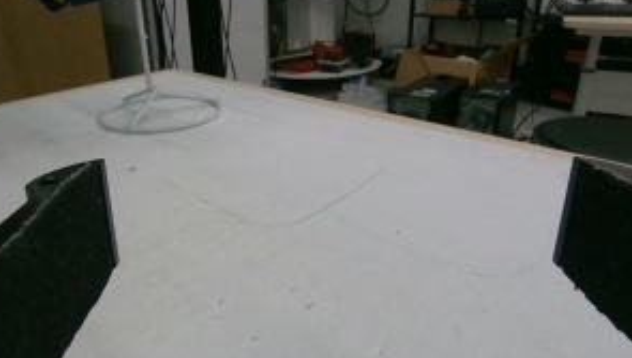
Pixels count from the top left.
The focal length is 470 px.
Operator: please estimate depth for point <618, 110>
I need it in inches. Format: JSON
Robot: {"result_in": 66.2}
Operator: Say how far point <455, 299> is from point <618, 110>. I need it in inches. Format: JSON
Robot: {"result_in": 69.7}
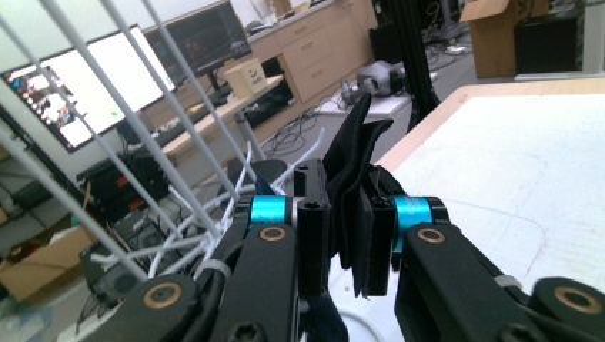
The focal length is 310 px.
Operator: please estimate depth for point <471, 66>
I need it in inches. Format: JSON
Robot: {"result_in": 97.9}
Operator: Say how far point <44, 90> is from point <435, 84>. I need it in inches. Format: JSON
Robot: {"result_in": 96.9}
